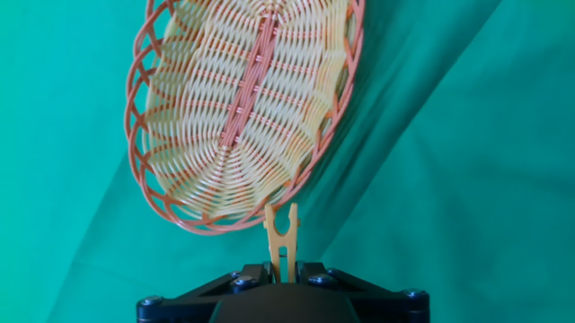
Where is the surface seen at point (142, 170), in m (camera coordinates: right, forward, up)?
(-0.107, 0.295, -0.009)

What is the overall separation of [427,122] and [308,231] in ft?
0.382

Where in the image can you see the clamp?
(280, 235)

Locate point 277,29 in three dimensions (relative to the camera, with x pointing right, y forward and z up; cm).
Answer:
(-0.9, 28.4, 9.0)

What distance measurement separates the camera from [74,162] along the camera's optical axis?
353 mm

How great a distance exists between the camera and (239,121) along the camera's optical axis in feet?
0.993

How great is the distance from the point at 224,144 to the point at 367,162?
106mm

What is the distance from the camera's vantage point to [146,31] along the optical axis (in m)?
0.276

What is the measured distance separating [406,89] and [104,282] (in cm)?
30.3

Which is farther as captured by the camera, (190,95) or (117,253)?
(117,253)

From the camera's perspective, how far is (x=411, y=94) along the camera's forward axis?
0.900 feet

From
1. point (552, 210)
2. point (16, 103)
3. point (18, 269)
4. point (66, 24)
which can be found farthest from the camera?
point (18, 269)

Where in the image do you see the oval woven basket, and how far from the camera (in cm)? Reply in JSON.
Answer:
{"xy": [243, 107], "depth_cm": 30.1}

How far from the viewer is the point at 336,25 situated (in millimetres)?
261

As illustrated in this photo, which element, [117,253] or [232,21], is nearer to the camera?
[232,21]

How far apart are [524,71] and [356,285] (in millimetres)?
197

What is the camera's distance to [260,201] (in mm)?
284

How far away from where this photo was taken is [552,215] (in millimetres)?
264

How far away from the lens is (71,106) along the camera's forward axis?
0.346 m
